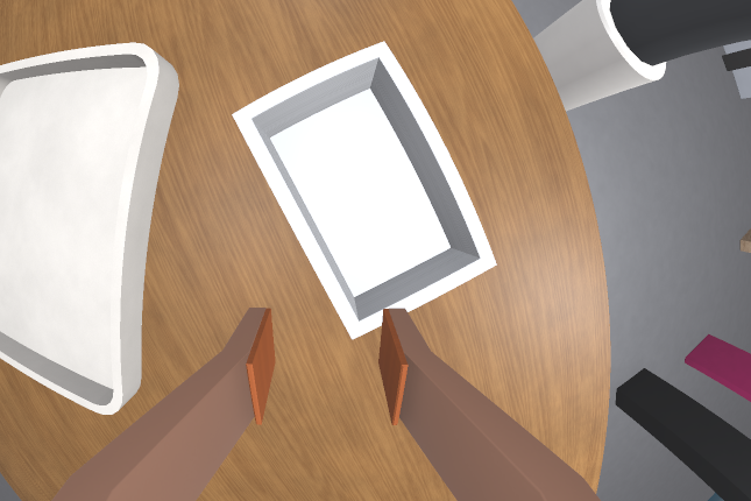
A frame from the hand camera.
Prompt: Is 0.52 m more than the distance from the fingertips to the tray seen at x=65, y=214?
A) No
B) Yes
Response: B

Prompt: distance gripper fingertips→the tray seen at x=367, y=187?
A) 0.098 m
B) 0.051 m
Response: A

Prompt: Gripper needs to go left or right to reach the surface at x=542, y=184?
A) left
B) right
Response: B

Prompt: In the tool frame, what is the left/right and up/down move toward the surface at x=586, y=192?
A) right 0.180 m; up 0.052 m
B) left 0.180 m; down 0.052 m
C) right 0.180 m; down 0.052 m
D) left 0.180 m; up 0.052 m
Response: A

